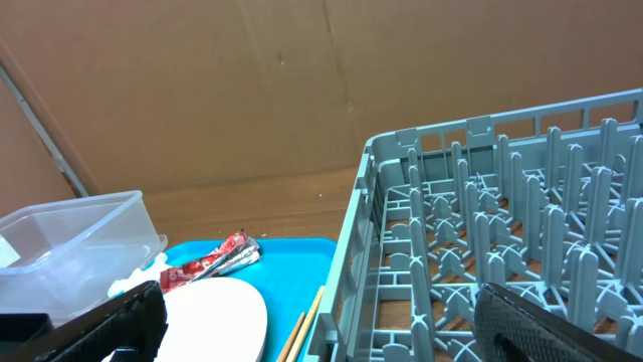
Q: State the gripper-frame displacement from the fingertips to the round white plate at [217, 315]. Use centimeters. No need to be exact. Return JSON. Count right and down and forward as positive.
A: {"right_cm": -11, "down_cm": 21, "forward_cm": 19}
